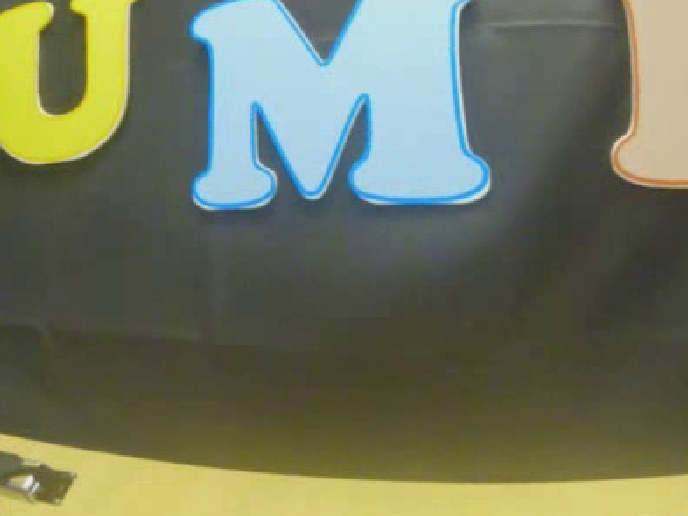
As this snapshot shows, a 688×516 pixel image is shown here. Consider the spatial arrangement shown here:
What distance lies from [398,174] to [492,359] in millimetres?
254

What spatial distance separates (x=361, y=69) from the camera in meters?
0.602

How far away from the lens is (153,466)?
62.8 cm

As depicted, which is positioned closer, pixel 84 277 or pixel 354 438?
pixel 354 438

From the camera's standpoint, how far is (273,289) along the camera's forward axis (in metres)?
0.665

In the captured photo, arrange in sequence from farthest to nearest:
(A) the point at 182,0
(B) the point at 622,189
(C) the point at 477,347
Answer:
(A) the point at 182,0, (C) the point at 477,347, (B) the point at 622,189

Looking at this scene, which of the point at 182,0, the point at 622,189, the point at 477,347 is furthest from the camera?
the point at 182,0

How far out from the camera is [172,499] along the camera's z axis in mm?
549

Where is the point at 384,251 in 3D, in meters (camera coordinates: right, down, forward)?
(0.044, -0.009, 0.620)

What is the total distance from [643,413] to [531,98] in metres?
0.425

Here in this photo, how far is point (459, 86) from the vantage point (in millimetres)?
570

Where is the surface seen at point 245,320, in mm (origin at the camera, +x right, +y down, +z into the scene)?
(-119, 86, 678)

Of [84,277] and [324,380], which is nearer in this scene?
[324,380]

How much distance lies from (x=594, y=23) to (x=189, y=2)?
51.0 cm

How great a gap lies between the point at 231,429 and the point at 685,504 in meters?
0.577

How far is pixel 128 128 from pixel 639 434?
788 millimetres

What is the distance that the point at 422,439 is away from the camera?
2.088 feet

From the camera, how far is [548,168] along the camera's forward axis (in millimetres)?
560

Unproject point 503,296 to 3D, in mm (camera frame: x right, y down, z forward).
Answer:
(172, 45, 592)

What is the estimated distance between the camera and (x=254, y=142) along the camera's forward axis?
2.166 feet

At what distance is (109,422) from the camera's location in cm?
73.7

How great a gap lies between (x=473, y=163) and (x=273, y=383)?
376 millimetres

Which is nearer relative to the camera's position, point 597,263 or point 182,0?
point 597,263
